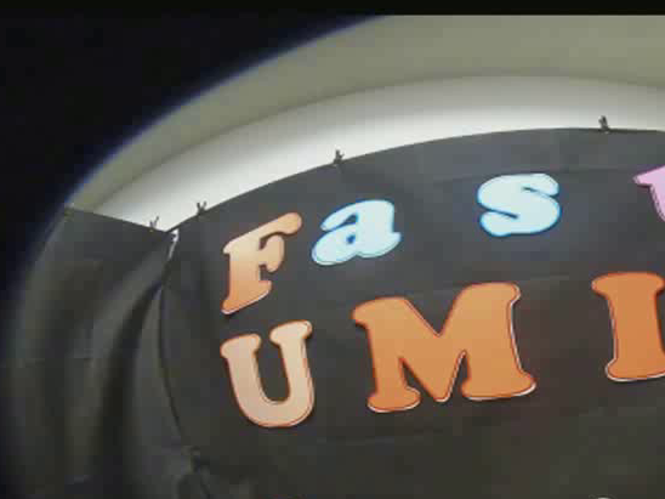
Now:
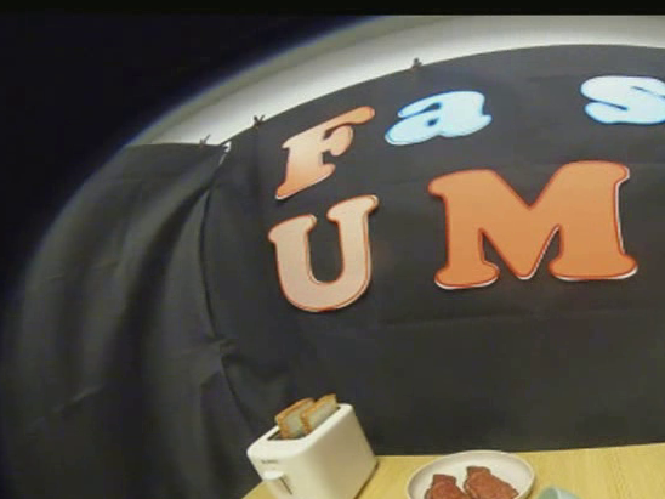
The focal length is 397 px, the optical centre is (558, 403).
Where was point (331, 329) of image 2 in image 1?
[286, 441]
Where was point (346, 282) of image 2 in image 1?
[293, 403]
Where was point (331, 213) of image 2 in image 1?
[273, 335]
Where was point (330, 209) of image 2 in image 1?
[272, 331]
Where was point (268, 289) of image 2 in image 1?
[226, 402]
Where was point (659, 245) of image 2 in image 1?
[552, 359]
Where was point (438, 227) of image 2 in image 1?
[364, 354]
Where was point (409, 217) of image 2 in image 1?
[340, 342]
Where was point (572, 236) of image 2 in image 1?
[476, 359]
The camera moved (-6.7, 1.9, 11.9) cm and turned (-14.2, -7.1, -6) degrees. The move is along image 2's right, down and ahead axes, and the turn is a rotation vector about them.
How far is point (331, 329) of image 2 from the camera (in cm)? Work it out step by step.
Match in image 1: (286, 441)
Lens distortion: too large to triangulate
Estimated depth ≈ 69.8 cm
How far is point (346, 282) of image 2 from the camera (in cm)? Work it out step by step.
Match in image 1: (293, 403)
Lens distortion: too large to triangulate
Estimated depth ≈ 65.7 cm
